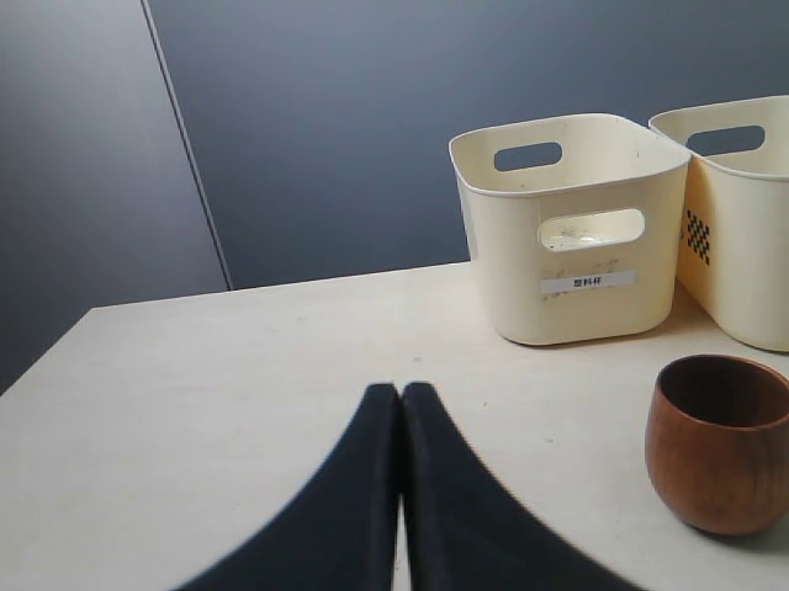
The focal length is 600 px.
Question: How far apart sideways are the gripper tips and the wooden cup seen at column 719, row 413, and in what direction?
1. left: 19.7 cm
2. right: 19.7 cm
Answer: 2

Question: Given the gripper's current pointing direction, how far ahead of the fingertips is the wooden cup seen at column 719, row 413?
1. 90.3 cm
2. 21.7 cm
3. 44.3 cm
Answer: 2

